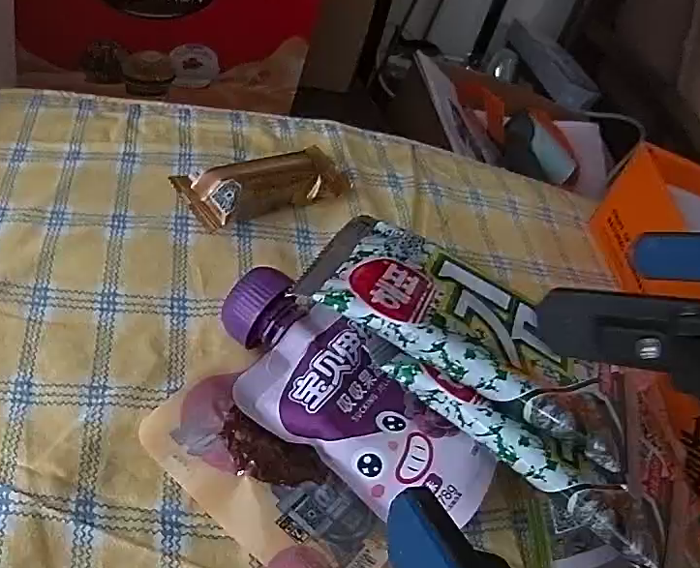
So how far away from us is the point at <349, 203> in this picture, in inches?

12.2 in

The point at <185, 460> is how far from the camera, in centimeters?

19.5 cm

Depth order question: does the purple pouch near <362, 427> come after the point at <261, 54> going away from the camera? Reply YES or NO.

NO

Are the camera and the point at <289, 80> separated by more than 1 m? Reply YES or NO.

NO

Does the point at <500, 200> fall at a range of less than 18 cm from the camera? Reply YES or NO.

NO

